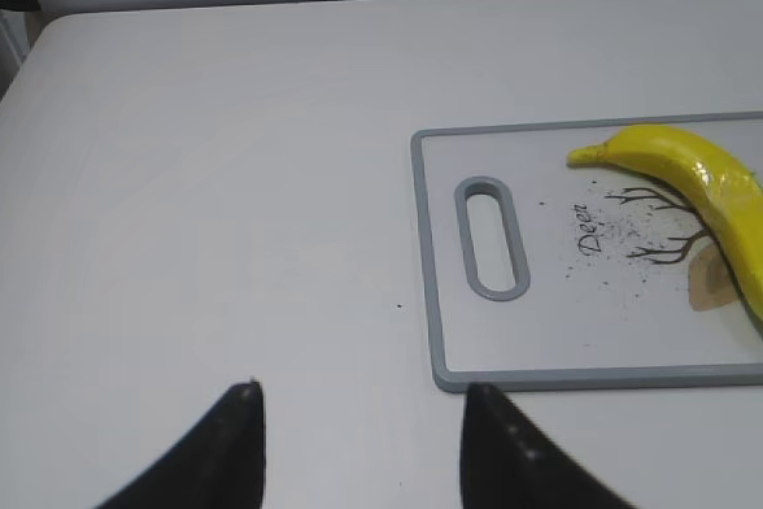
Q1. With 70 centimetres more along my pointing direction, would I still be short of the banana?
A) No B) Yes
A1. A) No

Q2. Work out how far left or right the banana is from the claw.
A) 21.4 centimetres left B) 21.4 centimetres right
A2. B) 21.4 centimetres right

